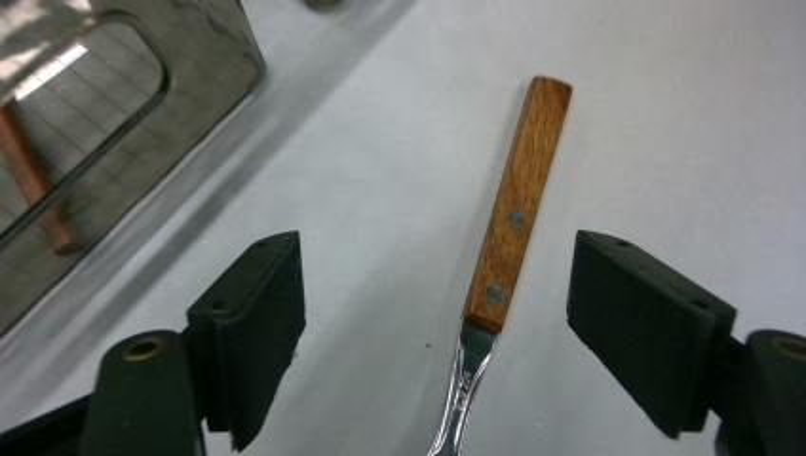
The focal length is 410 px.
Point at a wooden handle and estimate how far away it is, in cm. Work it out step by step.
Pixel: (538, 130)
Endpoints: (496, 197), (536, 209)
Size in pixels = sqrt((536 - 496)^2 + (209 - 197)^2) = 42 px
Actual size ≈ 1.4 cm
Depth = focal length * actual size / size in pixels = 410 * 1.4 / 42 = 13.7 cm
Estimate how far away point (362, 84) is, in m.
0.163
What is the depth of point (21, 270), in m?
0.120
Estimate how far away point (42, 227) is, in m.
0.116
